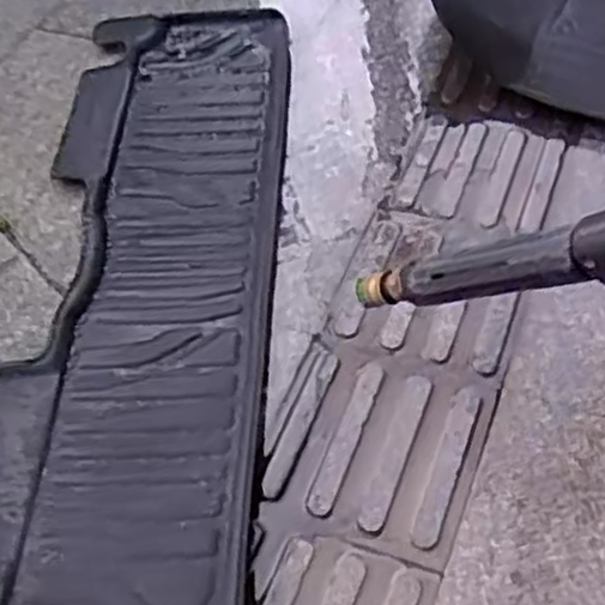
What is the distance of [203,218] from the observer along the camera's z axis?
1489 mm

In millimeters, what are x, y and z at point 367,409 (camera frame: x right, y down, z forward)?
(94, 156, 1249)

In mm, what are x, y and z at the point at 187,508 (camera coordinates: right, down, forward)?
(-156, 280, 1169)

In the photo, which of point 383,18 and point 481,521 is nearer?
point 481,521

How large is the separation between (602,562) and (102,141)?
3.635 ft

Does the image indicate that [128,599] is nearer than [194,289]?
Yes

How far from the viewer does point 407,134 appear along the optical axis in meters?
1.557

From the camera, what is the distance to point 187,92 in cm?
166.9

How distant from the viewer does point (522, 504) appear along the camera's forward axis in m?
1.143

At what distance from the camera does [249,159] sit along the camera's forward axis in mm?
1566

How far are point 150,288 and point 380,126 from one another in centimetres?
51.0

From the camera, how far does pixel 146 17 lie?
1808mm

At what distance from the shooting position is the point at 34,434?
1.286m

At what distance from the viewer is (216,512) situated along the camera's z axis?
1159 mm

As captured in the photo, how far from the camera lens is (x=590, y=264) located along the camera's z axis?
1.500 feet

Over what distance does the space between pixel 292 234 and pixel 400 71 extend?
41.7 centimetres

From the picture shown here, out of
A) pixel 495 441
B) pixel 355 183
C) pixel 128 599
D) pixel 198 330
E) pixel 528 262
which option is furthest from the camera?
pixel 355 183

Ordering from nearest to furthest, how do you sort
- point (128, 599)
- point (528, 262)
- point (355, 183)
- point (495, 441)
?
point (528, 262) → point (128, 599) → point (495, 441) → point (355, 183)

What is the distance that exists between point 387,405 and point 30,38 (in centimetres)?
115.2

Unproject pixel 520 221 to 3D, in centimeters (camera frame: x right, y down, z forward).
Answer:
(36.5, -13.6, 143.8)

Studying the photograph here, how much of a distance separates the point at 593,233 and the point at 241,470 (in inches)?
32.61

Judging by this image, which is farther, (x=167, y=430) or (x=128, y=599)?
(x=167, y=430)

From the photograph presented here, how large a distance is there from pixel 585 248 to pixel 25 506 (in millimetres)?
981
